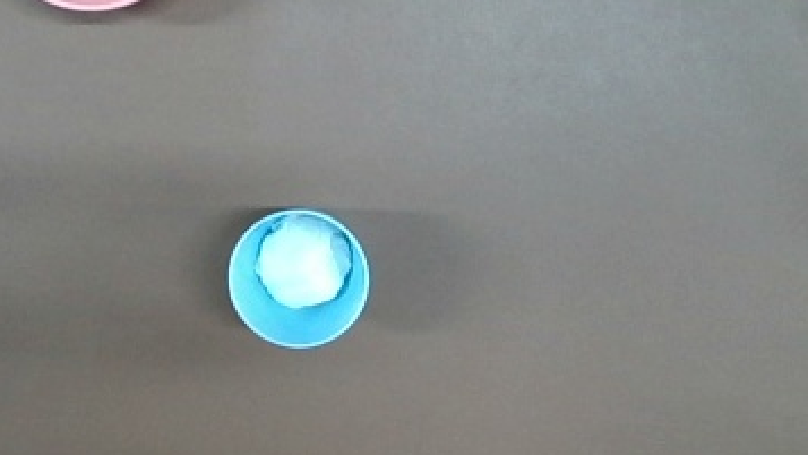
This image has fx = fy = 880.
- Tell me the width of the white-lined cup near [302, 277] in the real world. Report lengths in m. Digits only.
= 0.081
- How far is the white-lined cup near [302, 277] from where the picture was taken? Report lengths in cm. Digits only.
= 52.8
